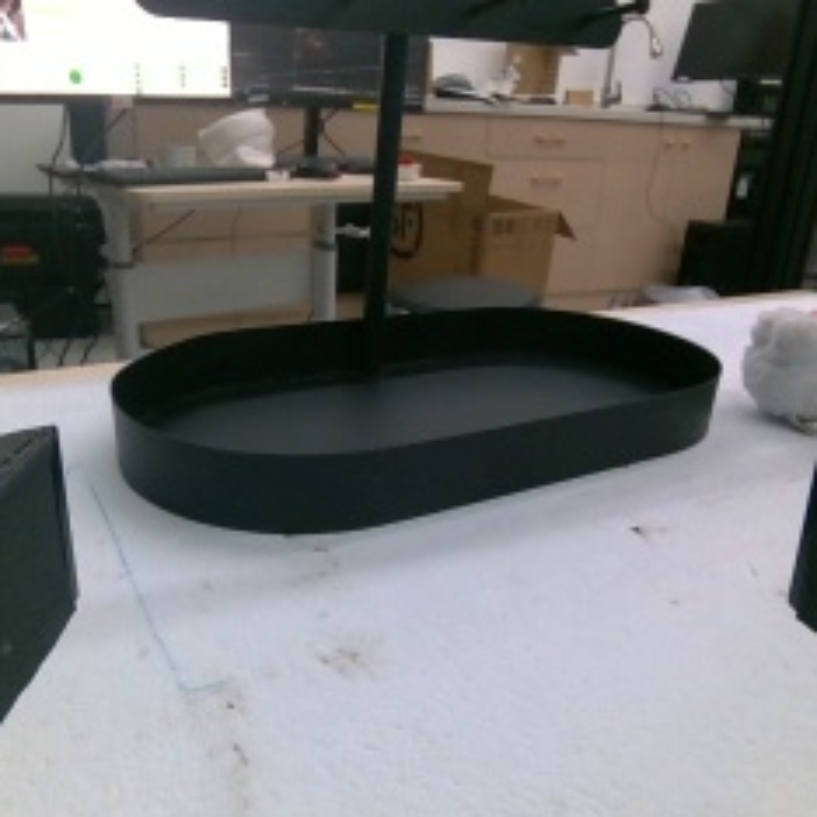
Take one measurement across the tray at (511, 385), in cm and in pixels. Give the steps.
True size ~ 25.4 cm
Opposite edges: (120, 443), (715, 394)
Size in pixels = sqrt((715 - 120)**2 + (443 - 394)**2) = 597 px
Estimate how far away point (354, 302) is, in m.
2.848
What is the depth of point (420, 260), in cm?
256.6
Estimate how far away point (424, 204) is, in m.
2.497
